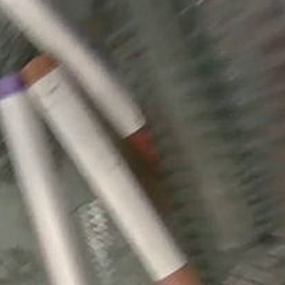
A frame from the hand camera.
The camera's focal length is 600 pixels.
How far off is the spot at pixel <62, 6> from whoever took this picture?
235mm
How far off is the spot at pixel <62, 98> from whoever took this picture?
213mm
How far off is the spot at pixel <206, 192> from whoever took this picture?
144mm
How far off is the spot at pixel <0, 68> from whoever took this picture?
227mm
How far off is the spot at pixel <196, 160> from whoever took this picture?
143mm
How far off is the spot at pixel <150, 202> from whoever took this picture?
231mm
